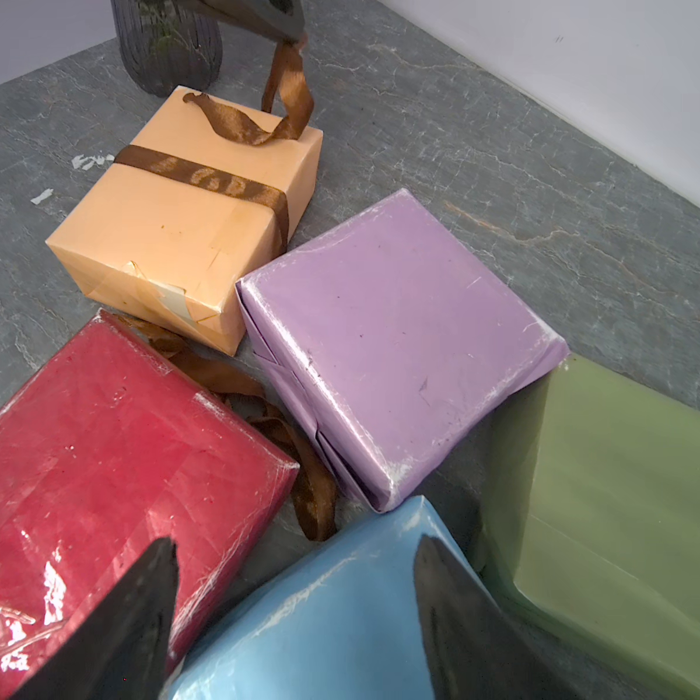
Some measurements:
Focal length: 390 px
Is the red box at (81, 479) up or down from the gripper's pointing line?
In the tool frame, the vertical direction toward the red box at (81, 479) is down.

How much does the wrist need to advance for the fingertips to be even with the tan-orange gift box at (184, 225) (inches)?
8 in.

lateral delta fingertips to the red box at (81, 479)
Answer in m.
About 0.10 m to the left.

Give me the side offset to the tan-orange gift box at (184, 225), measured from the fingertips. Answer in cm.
Close to 7 cm to the left.

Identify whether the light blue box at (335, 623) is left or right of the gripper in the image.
That's right.

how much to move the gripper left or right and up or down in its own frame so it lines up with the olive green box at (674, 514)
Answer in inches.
Move the gripper 8 in to the right and 3 in down.

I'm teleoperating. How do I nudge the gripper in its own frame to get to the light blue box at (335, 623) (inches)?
The fingertips will meet the light blue box at (335, 623) after a gripper-frame move of 1 in to the right, 3 in down and 1 in forward.

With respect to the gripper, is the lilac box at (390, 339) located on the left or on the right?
Right!

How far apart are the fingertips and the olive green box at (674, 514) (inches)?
Around 9 in, I'd say.

